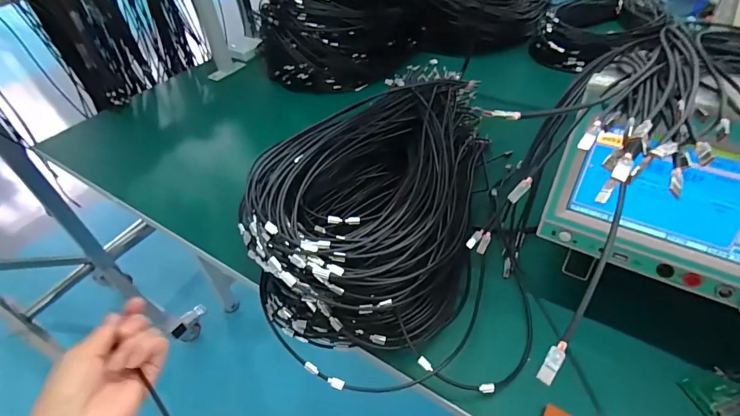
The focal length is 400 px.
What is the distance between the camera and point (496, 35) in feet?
3.244

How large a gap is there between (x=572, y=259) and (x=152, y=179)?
705 mm

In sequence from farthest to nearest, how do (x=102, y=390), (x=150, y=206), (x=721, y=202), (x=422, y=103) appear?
(x=150, y=206)
(x=422, y=103)
(x=721, y=202)
(x=102, y=390)

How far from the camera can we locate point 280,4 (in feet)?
2.631

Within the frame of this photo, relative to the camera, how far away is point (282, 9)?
79.9 centimetres

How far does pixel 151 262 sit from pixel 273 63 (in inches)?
30.46

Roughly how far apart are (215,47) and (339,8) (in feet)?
1.168

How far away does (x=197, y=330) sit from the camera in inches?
50.96

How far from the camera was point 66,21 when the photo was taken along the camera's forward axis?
82.4 cm

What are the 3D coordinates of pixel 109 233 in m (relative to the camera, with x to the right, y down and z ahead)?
(-0.797, 0.078, 1.224)

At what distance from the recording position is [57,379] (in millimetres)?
289

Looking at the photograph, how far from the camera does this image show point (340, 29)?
0.823 m

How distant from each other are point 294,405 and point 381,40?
100.8 cm

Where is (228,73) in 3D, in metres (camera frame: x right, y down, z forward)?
(-0.357, -0.338, 1.009)

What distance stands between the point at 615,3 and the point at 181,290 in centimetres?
157.9

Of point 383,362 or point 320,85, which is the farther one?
point 320,85

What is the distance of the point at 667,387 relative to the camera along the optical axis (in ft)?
1.326

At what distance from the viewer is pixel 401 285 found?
0.413m

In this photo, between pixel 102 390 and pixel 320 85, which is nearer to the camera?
pixel 102 390

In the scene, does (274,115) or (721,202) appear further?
(274,115)

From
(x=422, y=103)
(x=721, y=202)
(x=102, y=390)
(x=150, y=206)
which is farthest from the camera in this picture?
(x=150, y=206)

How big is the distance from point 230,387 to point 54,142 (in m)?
0.762

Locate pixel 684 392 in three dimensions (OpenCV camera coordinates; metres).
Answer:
(0.313, 0.183, 0.398)
